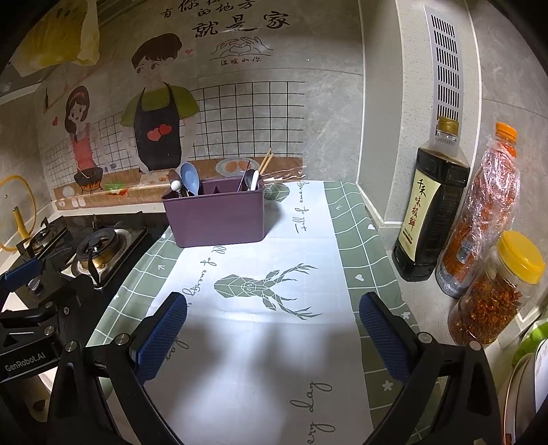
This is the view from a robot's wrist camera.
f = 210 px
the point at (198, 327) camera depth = 24.9 centimetres
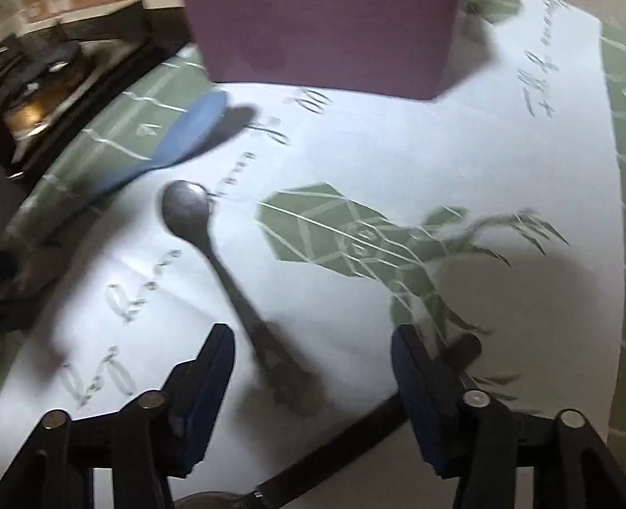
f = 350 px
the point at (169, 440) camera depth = 6.9 centimetres
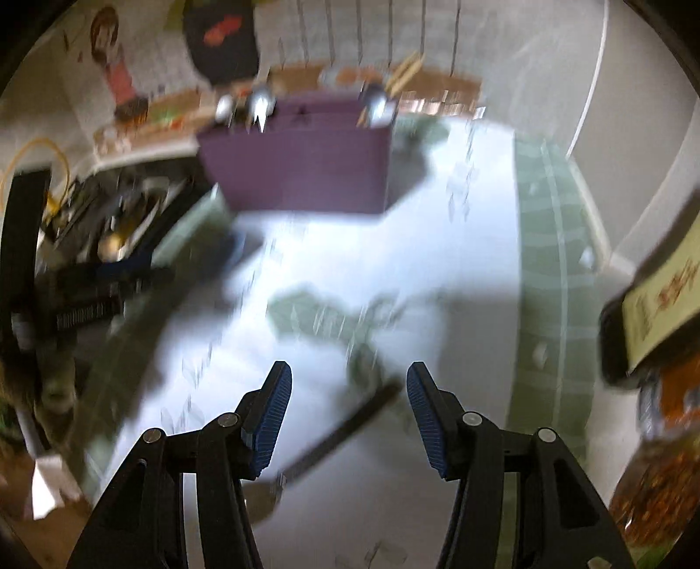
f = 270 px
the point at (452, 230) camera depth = 24.6 centimetres
